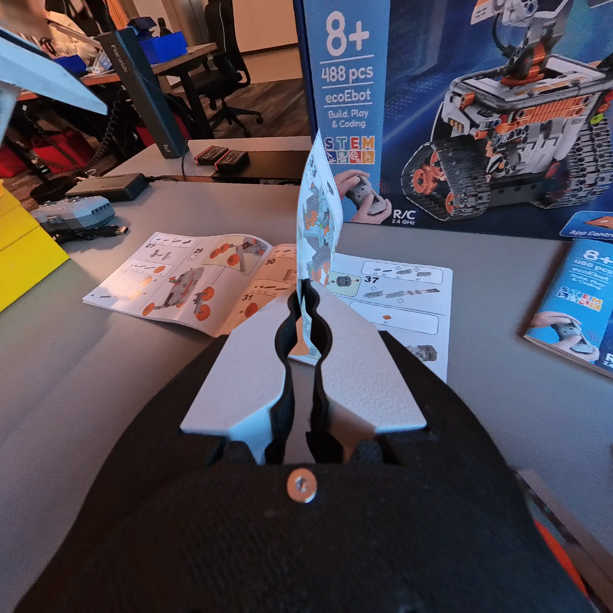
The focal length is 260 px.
Of pixel (452, 283) and pixel (492, 74), the more distant from the viewpoint is pixel (452, 283).
Comparing the yellow bin at (23, 252) with the grey table at (66, 365), the object at greater depth is the yellow bin.
From where the picture was taken, the open instruction booklet at (185, 282) is about 27.0 cm away.
The estimated depth of the large blue toy box at (464, 109) from the camera is 18.6 cm.
Along the camera's viewing axis, pixel (21, 123) is 257.5 cm out.
